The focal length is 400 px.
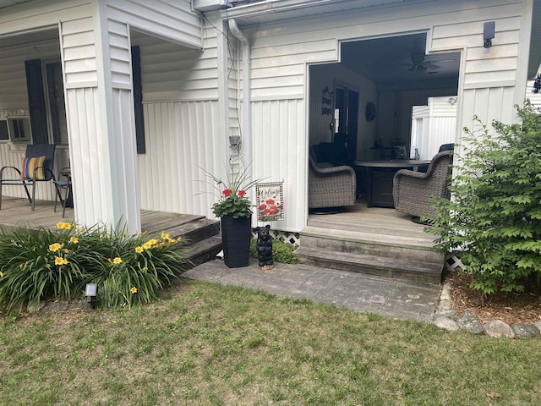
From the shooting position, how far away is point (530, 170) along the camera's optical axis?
297 cm

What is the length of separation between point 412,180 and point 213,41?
292 centimetres

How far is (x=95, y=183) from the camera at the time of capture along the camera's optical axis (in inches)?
153

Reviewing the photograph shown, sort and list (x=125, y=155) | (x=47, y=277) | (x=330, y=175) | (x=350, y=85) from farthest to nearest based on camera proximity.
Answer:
1. (x=350, y=85)
2. (x=330, y=175)
3. (x=125, y=155)
4. (x=47, y=277)

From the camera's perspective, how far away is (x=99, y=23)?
3557mm

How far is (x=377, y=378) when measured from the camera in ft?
7.85

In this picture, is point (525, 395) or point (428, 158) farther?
point (428, 158)

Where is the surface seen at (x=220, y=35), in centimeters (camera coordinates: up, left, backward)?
(198, 59, -474)

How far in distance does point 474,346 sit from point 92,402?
2423 mm

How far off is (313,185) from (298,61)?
1560 mm

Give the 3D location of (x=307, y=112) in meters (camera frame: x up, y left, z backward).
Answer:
(1.06, -0.43, -4.70)

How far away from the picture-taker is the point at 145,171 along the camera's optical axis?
5.57m

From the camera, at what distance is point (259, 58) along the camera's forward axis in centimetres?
489

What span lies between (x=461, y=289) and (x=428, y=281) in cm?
31

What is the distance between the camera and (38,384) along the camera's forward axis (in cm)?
238

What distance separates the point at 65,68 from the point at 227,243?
2362 millimetres

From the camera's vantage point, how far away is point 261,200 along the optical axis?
4.73 m

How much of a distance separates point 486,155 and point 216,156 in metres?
2.99

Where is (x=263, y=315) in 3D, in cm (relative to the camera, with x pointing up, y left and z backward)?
(-90, 6, -321)

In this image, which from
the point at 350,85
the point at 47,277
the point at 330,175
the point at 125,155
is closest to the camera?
the point at 47,277

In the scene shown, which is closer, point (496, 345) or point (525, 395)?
point (525, 395)

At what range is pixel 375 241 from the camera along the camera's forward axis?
428cm

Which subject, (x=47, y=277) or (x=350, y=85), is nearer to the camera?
(x=47, y=277)
